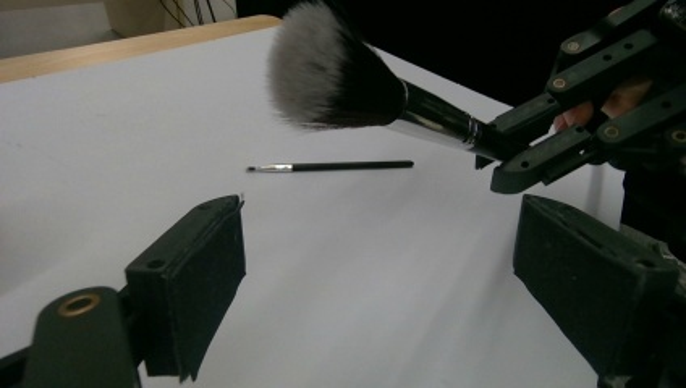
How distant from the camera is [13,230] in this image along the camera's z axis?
21.1 centimetres

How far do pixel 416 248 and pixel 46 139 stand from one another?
0.297 meters

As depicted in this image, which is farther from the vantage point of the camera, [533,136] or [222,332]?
[222,332]

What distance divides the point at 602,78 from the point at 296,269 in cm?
19.3

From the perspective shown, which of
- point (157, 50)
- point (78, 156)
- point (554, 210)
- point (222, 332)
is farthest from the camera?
point (157, 50)

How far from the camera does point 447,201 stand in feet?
0.991

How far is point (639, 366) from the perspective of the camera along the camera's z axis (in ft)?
0.216

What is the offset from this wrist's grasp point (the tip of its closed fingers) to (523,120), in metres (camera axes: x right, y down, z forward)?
(0.070, -0.040, 0.042)

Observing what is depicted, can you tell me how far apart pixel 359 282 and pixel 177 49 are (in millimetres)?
370

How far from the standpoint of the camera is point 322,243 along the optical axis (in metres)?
0.245

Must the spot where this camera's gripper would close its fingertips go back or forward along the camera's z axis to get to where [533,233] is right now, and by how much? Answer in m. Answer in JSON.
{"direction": "back", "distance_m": 0.025}

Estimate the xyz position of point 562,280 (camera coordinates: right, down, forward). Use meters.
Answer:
(0.050, 0.020, 0.080)

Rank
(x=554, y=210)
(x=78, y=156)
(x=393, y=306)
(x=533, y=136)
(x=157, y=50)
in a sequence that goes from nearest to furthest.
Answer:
(x=554, y=210) → (x=533, y=136) → (x=393, y=306) → (x=78, y=156) → (x=157, y=50)

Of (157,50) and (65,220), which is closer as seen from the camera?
(65,220)

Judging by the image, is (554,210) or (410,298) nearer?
(554,210)

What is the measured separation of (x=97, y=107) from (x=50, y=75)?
0.074 meters

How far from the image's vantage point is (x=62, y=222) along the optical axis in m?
0.220

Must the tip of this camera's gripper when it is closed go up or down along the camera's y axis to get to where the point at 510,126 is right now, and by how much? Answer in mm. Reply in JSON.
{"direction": "up", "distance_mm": 37}

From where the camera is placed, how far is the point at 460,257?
10.13 inches

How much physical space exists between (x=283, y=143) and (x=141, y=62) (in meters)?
0.205

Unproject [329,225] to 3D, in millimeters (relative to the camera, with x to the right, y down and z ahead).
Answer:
(-11, 23, 258)

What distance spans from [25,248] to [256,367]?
0.507 feet

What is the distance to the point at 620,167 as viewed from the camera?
0.151 meters

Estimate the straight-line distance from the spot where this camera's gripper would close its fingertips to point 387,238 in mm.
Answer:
150

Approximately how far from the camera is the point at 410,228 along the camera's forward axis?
0.885ft

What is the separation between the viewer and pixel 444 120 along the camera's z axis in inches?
4.16

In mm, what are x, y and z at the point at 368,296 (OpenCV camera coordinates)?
(15, 64, 220)
